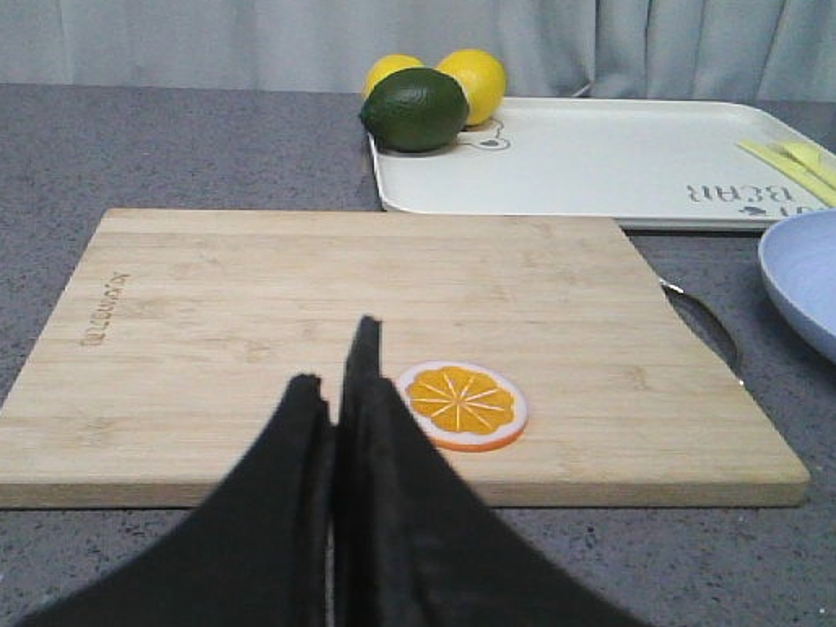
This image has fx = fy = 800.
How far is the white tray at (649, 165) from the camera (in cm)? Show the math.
Physical span ≈ 32.4 cm
Edge pixels: (372, 159), (769, 167)
Span in pixels = √((769 − 372)² + (167 − 159)²) = 397 px
Depth = focal length × physical span ÷ span in pixels = 800 × 32.4 ÷ 397 = 65.3 cm
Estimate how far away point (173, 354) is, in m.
0.376
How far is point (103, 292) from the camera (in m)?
0.422
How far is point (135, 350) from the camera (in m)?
0.377
